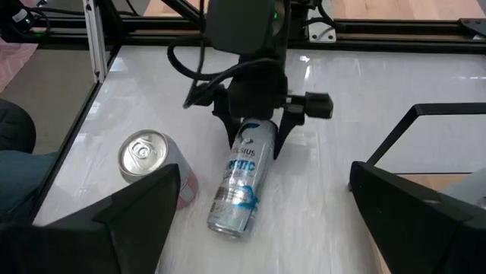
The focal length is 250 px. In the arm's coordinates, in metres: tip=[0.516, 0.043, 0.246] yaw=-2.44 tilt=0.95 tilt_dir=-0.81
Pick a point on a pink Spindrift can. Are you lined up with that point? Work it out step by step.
Pink Spindrift can: pixel (148, 160)
Going straight down, the gripper lands at: (267, 260)
Offset right in the picture ≈ -0.117 m
Offset up in the picture ≈ 0.075 m
Picture right, in the arm's axes = (cos(yaw), sin(yaw)) = (cos(-2.44), sin(-2.44)) = (-0.764, -0.645)
Picture up, in the arm's axes = (-sin(yaw), cos(yaw)) = (0.645, -0.764)
Move = offset right × picture right + offset up × picture up = -0.117 × (-0.764, -0.645) + 0.075 × (0.645, -0.764) = (0.138, 0.018) m
Goal = tip + move = (0.516, 0.043) + (0.138, 0.018) = (0.654, 0.061) m
Distance to move = √(0.138² + 0.018²) = 0.139 m
Lined up (within 0.02 m)? 0.139 ≥ 0.02, so no
